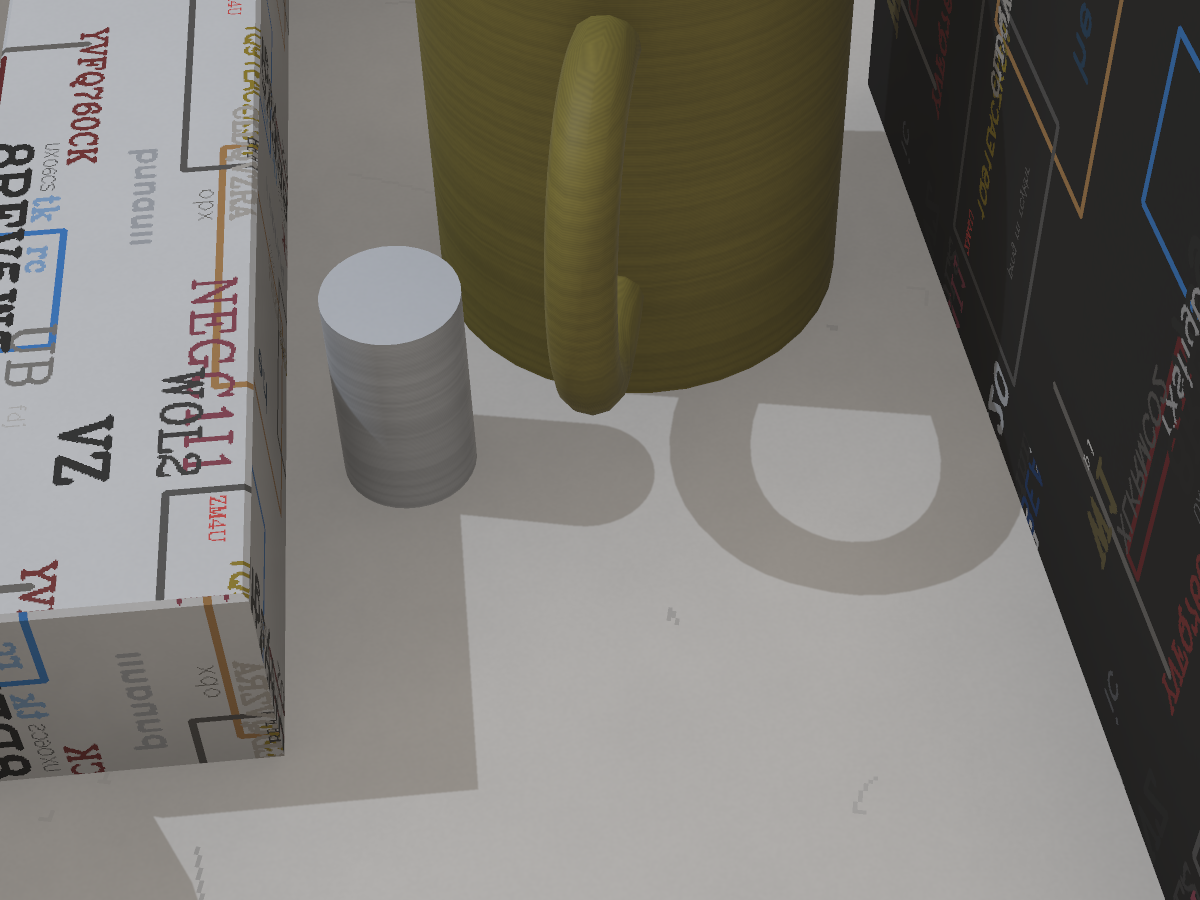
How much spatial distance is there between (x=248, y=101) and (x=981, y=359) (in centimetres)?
12.5

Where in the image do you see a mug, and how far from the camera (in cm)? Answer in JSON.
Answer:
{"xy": [686, 188], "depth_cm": 32.4}

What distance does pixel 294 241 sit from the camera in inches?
15.06

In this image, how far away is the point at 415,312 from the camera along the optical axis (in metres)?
0.318

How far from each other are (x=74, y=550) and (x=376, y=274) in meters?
0.064

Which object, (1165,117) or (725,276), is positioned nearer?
(1165,117)

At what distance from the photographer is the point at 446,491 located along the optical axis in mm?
341

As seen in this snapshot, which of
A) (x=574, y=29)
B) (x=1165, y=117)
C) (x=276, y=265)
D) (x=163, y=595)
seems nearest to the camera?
(x=1165, y=117)

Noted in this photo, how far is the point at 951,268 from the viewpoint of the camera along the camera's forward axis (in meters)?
0.362

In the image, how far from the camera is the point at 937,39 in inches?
13.89

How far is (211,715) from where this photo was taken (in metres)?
0.300

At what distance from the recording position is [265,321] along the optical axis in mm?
333

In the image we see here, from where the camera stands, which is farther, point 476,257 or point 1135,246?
point 476,257

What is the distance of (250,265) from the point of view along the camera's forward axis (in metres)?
0.324

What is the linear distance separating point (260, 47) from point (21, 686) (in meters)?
0.123

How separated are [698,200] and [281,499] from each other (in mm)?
78

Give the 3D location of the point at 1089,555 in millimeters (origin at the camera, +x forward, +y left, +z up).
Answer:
(305, -69, -15)

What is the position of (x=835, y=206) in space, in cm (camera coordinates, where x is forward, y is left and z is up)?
(35.9, -3.9, 4.0)
